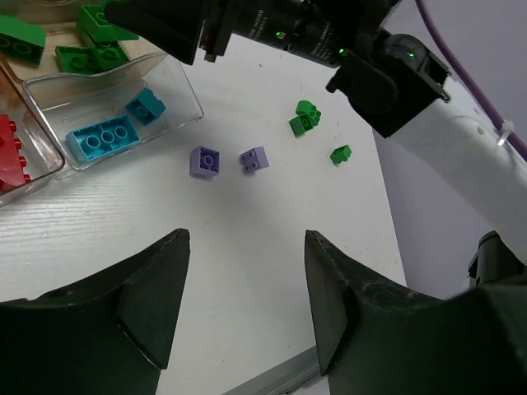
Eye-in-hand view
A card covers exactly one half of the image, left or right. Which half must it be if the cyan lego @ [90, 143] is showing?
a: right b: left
a
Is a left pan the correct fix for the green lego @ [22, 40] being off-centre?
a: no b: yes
b
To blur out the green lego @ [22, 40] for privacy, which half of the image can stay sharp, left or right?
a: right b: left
a
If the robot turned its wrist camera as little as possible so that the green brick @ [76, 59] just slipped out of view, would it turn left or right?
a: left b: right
b
